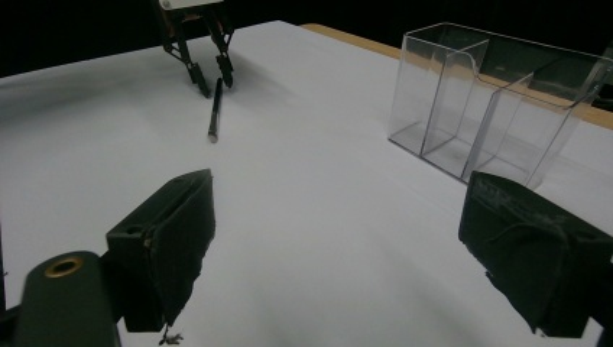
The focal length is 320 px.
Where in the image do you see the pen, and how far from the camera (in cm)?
(214, 110), 35.6 cm

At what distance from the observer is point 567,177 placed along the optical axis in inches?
10.58

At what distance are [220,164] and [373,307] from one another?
18.2 cm

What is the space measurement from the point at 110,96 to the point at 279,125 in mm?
239

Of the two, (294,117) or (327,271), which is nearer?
(327,271)

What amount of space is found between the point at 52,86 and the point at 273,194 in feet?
1.301

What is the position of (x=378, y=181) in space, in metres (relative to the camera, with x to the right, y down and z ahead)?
(0.061, 0.007, 0.268)

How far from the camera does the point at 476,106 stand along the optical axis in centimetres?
22.7

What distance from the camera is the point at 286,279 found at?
19.8 cm

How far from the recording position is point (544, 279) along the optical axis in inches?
2.61

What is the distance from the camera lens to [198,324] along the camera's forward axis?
177mm

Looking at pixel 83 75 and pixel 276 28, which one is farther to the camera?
pixel 276 28

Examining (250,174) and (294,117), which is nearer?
(250,174)

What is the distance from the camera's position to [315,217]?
238 millimetres

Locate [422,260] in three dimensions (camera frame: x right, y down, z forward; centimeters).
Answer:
(7.7, 5.8, 20.6)

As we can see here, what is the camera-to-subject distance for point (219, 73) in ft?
1.504

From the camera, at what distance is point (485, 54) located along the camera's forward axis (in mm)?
266

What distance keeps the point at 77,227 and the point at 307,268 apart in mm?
176
